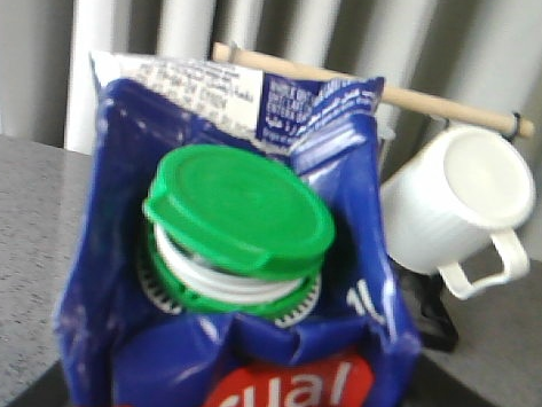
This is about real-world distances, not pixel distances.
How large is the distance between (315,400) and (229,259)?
0.027 meters

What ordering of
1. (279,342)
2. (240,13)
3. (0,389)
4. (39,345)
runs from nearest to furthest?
1. (279,342)
2. (0,389)
3. (39,345)
4. (240,13)

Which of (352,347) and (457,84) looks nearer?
(352,347)

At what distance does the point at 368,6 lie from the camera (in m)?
0.557

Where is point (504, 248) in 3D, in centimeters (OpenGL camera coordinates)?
(15.2, -2.9, -37.6)

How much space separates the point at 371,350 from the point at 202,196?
3.2 cm

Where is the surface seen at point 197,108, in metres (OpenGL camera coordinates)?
(-0.013, 0.017, -0.097)

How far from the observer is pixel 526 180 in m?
0.391

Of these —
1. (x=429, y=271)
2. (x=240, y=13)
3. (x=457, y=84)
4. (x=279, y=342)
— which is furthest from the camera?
(x=457, y=84)

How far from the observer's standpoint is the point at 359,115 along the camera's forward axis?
93 millimetres

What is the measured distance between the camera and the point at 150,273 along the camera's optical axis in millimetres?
78

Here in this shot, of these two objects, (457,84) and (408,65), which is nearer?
(408,65)

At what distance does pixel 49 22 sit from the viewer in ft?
1.863

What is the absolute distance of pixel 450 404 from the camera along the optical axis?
7.9cm

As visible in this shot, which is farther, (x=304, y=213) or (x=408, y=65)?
(x=408, y=65)

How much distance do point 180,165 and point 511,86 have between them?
55.3 cm

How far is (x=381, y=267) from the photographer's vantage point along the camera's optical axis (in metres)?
0.080

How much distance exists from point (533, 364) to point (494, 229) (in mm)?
167

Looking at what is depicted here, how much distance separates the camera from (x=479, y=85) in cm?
58.0

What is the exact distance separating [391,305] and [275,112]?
4.1 centimetres

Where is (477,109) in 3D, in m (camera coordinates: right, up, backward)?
(0.156, 0.071, -0.433)

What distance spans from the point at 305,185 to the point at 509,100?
54.0 centimetres

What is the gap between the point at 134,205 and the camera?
82 millimetres
